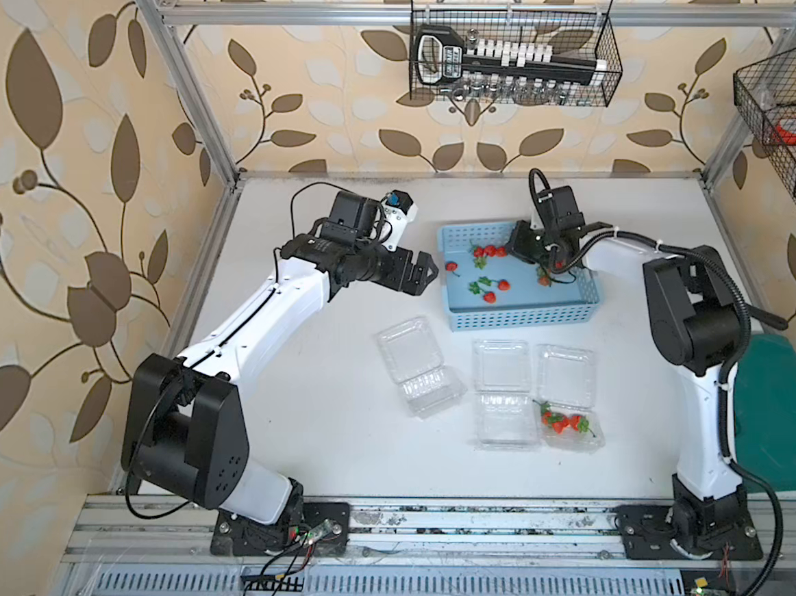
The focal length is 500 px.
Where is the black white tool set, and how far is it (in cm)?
(470, 68), 87.4 cm
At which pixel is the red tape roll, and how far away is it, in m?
(788, 131), 0.829 m
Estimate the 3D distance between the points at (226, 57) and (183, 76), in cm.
9.6
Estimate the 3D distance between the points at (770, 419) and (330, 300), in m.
0.747
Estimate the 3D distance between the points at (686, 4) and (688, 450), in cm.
76.3
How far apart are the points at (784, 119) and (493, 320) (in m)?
0.631
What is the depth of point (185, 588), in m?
0.714
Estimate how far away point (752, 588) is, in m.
0.696
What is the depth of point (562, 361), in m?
0.922
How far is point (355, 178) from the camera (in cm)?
124.9
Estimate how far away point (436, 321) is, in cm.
97.2
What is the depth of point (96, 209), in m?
0.797
